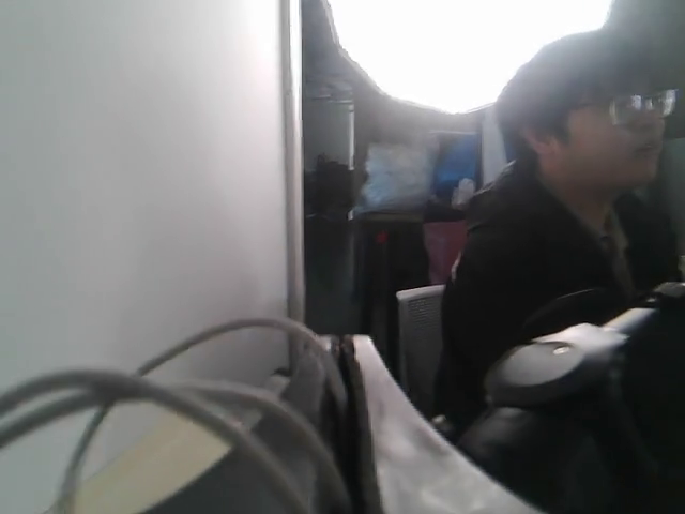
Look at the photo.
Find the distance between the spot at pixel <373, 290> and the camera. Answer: Approximately 253.4 centimetres.
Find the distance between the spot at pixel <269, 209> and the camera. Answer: Approximately 131.9 centimetres.
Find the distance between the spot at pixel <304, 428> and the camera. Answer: Approximately 7.8 centimetres.
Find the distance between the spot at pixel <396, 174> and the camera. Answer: Approximately 353.6 centimetres.
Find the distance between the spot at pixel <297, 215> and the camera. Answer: Approximately 142.7 centimetres.
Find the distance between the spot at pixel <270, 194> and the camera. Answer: Approximately 131.9 centimetres.
